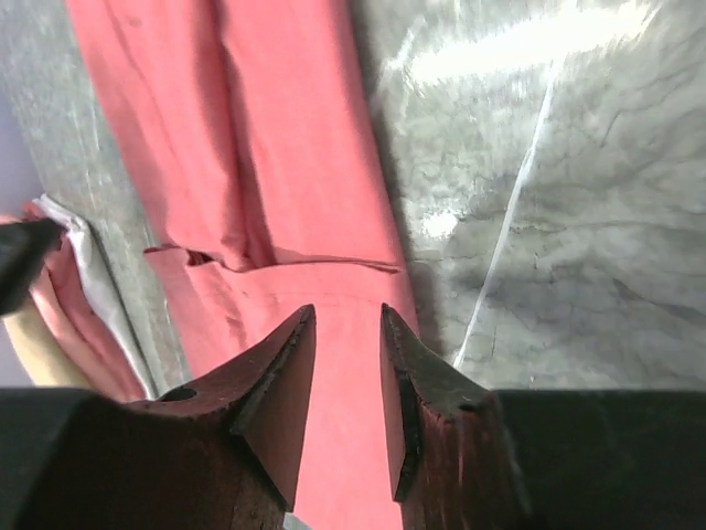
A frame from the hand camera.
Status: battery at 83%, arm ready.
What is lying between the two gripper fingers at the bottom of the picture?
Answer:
Pinkish-red fabric
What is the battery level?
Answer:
83%
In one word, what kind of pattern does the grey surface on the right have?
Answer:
Marbled
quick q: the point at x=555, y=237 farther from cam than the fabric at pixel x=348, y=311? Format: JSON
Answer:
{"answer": false}
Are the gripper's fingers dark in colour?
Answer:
Yes, they are dark.
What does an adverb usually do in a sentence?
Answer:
An adverb usually describes a verb, an adjective or another adverb.
